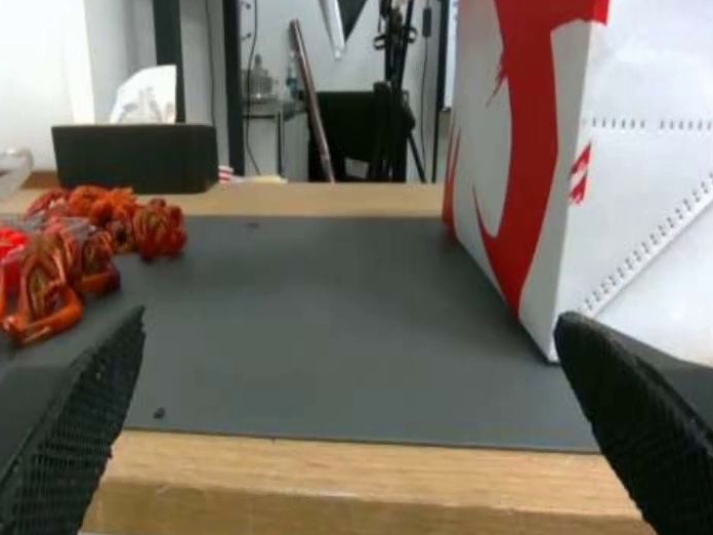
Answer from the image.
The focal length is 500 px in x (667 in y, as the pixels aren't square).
measured distance the mat at (x=304, y=319) to the bag at (x=633, y=134): 19.6 centimeters.
spatial distance the spot at (x=210, y=380) to the spot at (x=435, y=95): 244.5 centimeters.
depth order the mat at (x=304, y=319) vs the bag at (x=633, y=134) - farther: The mat.
